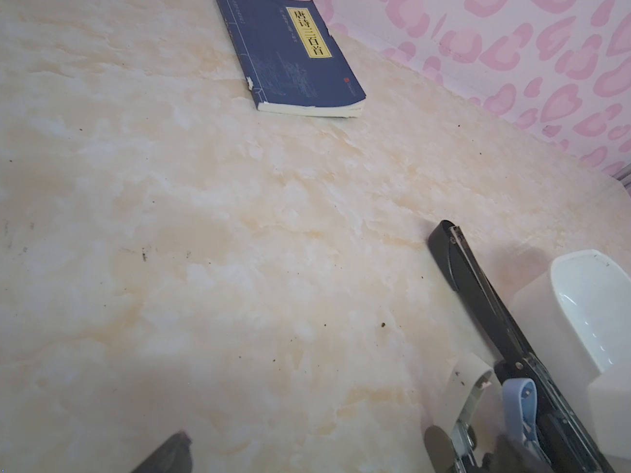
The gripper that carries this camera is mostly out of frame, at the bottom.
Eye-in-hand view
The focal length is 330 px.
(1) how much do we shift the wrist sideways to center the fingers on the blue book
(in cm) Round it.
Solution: 5 centimetres to the left
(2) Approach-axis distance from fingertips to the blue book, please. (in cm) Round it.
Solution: 37 centimetres
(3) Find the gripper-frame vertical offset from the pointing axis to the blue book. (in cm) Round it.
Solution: 11 centimetres up
